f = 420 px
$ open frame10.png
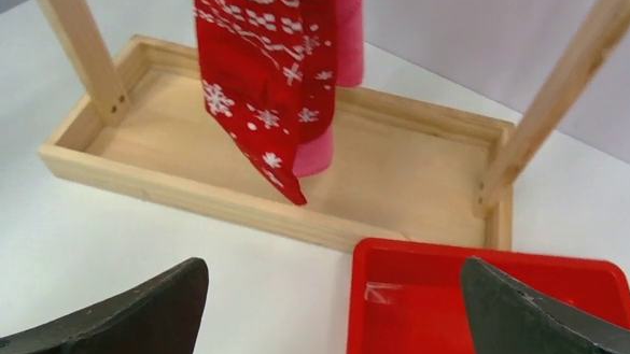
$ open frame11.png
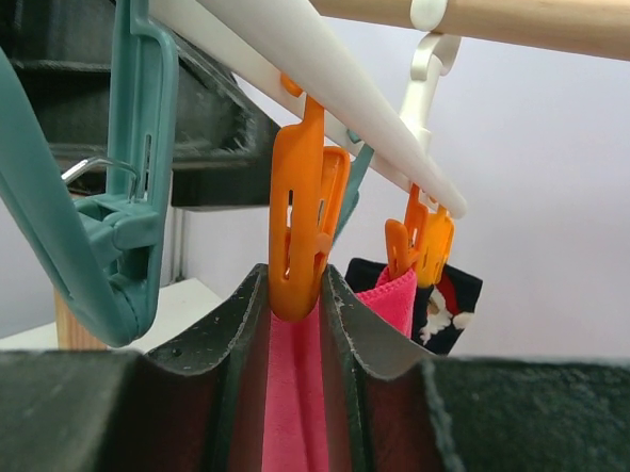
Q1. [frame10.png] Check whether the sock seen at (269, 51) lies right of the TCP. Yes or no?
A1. No.

